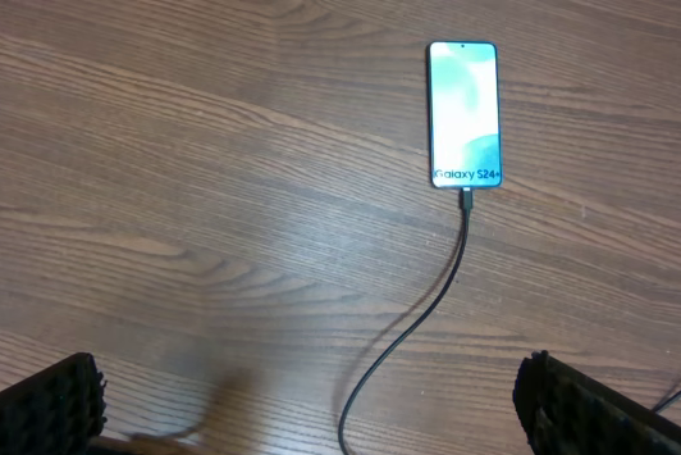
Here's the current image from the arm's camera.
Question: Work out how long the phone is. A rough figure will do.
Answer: 153mm.

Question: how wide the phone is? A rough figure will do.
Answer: 74mm.

